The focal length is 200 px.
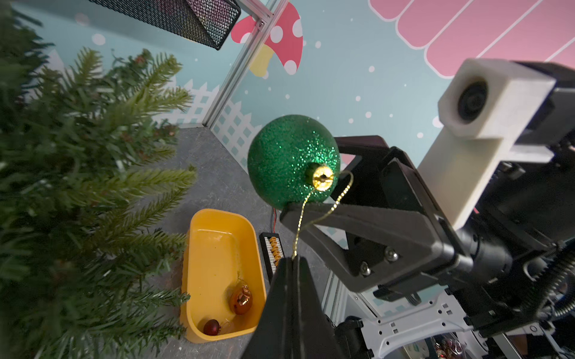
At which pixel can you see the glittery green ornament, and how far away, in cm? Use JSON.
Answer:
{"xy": [292, 158], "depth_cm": 10.6}

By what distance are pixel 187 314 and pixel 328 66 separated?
0.68 m

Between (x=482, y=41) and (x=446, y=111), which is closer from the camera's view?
(x=446, y=111)

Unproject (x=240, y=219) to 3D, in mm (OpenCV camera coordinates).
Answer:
(-132, 115, 549)

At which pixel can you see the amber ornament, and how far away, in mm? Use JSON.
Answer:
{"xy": [241, 299], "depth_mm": 441}

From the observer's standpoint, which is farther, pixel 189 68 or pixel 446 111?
pixel 189 68

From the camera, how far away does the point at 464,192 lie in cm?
11.9

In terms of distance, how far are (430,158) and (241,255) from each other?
50.3cm

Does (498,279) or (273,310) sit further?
(498,279)

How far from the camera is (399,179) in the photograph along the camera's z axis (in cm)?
14.2

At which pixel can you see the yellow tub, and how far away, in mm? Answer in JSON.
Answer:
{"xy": [215, 236], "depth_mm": 530}

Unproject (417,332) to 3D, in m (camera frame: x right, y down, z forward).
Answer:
(0.268, 0.311, 0.420)

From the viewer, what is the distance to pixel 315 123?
11.6 cm

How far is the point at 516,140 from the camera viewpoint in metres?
0.10

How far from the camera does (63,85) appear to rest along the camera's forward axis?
0.304ft

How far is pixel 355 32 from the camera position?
58.5 cm

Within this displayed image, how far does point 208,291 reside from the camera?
1.412ft

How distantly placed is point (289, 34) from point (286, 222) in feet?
2.32

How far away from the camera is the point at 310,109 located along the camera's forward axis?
2.236ft
